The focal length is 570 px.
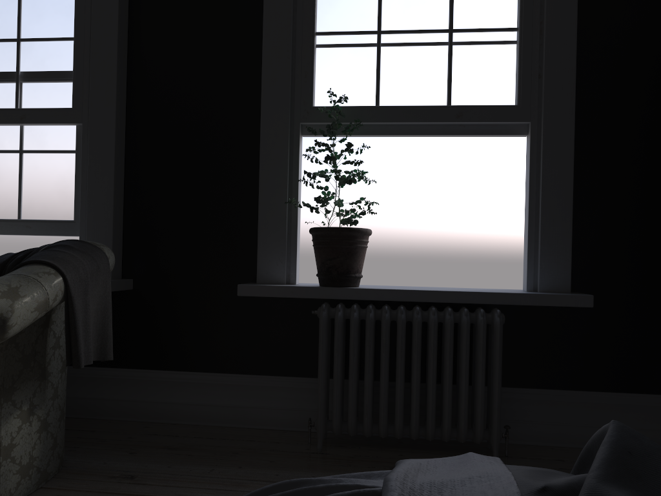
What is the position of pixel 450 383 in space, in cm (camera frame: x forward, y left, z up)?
(311, -65, -68)

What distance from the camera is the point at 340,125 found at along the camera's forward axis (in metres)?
3.34

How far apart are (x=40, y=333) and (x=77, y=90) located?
72.4 inches

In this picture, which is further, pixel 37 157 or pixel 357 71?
pixel 37 157

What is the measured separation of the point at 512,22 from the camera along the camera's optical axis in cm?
338

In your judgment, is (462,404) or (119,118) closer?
(462,404)

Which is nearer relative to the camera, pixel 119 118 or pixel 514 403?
pixel 514 403

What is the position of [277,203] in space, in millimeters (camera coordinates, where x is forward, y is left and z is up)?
(3478, 324, 342)

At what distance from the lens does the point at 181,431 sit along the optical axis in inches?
137

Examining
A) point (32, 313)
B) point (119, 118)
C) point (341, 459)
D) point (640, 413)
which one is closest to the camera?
point (32, 313)

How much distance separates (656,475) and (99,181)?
11.5 feet

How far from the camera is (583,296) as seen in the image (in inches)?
123

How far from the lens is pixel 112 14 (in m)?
3.61

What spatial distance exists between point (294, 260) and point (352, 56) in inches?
50.8

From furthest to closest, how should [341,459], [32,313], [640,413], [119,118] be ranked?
[119,118] > [640,413] > [341,459] > [32,313]

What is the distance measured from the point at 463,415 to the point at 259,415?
49.8 inches

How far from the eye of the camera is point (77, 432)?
3421 mm

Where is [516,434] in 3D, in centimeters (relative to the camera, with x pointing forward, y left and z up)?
(340, -111, -104)

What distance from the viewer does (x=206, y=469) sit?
2879mm

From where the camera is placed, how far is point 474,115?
338 cm

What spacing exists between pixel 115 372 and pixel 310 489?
10.1ft

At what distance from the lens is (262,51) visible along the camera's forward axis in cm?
349

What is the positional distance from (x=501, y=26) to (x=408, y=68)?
1.94 feet
